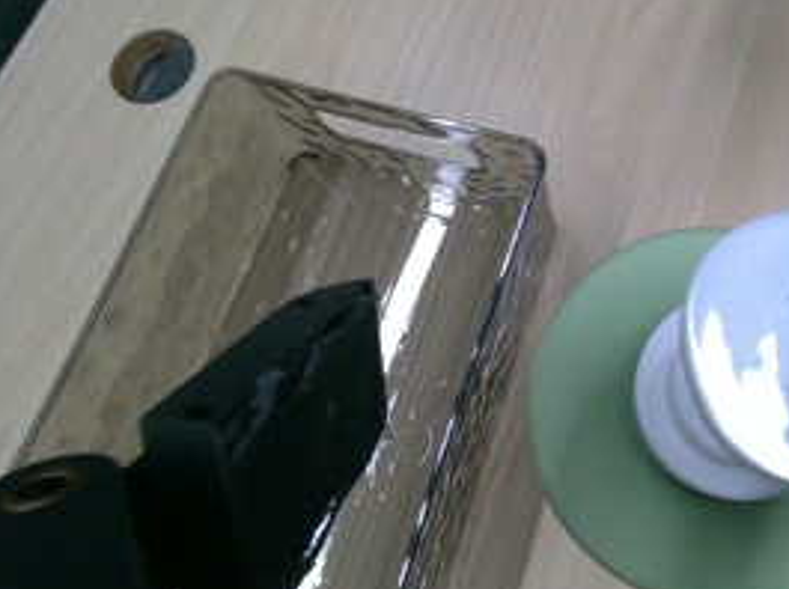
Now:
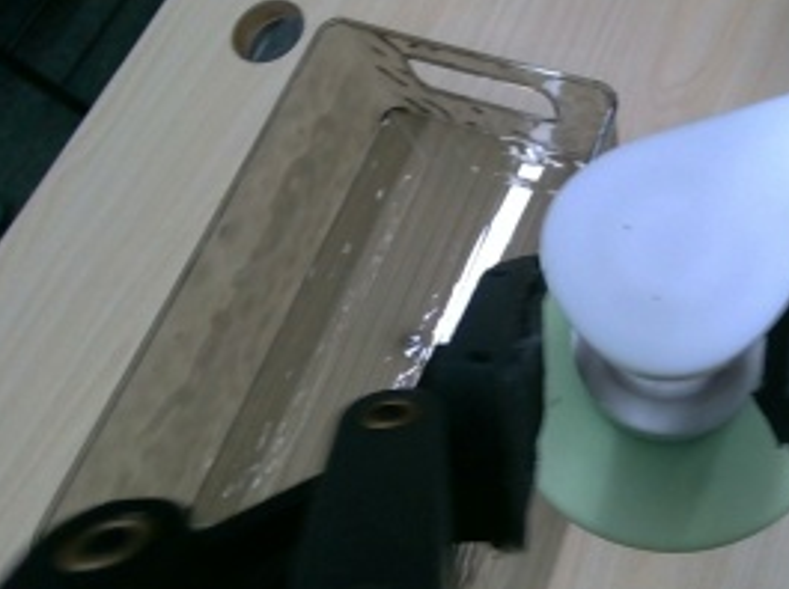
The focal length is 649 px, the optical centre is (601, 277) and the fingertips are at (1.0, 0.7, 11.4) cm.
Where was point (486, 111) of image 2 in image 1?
[404, 159]
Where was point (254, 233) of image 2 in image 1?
[148, 311]
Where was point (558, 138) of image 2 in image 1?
[484, 186]
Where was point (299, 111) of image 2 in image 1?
[191, 174]
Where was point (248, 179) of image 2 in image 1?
[138, 253]
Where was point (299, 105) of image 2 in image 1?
[190, 167]
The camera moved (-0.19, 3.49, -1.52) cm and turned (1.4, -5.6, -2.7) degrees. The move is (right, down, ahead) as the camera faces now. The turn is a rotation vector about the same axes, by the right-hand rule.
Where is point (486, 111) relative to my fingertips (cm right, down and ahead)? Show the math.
In image 1: (404, 159)
Lens distortion: small
With the camera's turn undone = (404, 159) rotated by (-1.4, 5.6, 2.7) degrees = (477, 171)
Disparity in y = 171 − 111 = 60 px
Pixels from centre = 171 − 277 = -106 px
Depth = (focal length × move down − pixels from centre × move ahead) ÷ disparity = (649 × 3.49 − (-106) × (-1.52)) ÷ 60 = (2265.01 − 161.12) ÷ 60 = 2103.89 ÷ 60 = 35.1 cm
Right of the camera = (x − centre x) × depth ÷ focal length = (486 − 601) × 35.1 ÷ 649 = -6.2 cm
Down from the camera = (y − centre y) × depth ÷ focal length = (111 − 277) × 35.1 ÷ 649 = -9.0 cm
Offset = (right, down, depth) − fingertips = (-6.2, -9.0, 35.1) − (1.0, 0.7, 11.4) = (-7.2, -9.7, 23.7) cm
Between the fingers? no
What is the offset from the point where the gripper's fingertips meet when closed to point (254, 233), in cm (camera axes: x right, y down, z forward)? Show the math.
In image 1: (148, 311)
Lens distortion: small
With the camera's turn undone = (148, 311) rotated by (-1.4, 5.6, 2.7) degrees = (235, 306)
Disparity in y = 306 − 233 = 73 px
Pixels from centre = 306 − 277 = 29 px
Depth = (focal length × move down − pixels from centre × move ahead) ÷ disparity = (649 × 3.49 − 29 × (-1.52)) ÷ 73 = (2265.01 − (-44.08)) ÷ 73 = 2309.09 ÷ 73 = 31.6 cm
Right of the camera = (x − centre x) × depth ÷ focal length = (254 − 601) × 31.6 ÷ 649 = -16.9 cm
Down from the camera = (y − centre y) × depth ÷ focal length = (233 − 277) × 31.6 ÷ 649 = -2.1 cm
Offset = (right, down, depth) − fingertips = (-16.9, -2.1, 31.6) − (1.0, 0.7, 11.4) = (-17.9, -2.8, 20.2) cm
Between the fingers? no
